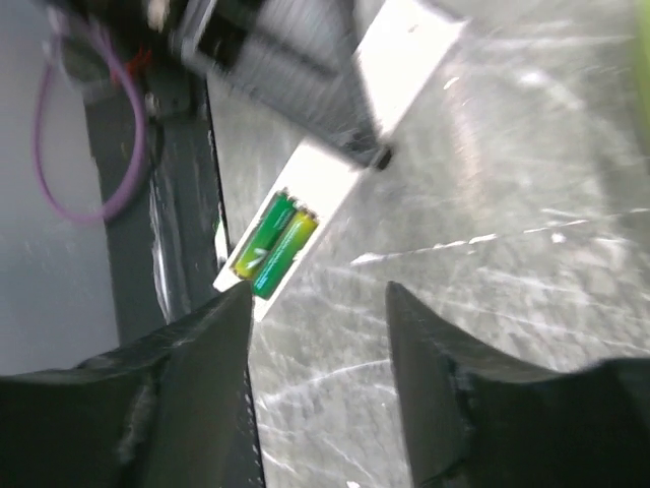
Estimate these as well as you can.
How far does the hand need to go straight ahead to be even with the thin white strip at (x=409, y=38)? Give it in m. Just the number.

0.074

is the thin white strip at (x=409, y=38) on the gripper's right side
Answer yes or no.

Yes

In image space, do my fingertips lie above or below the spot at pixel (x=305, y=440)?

Above

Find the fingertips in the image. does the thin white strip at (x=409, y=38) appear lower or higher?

Higher

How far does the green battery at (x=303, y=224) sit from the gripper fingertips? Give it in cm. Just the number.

3.6

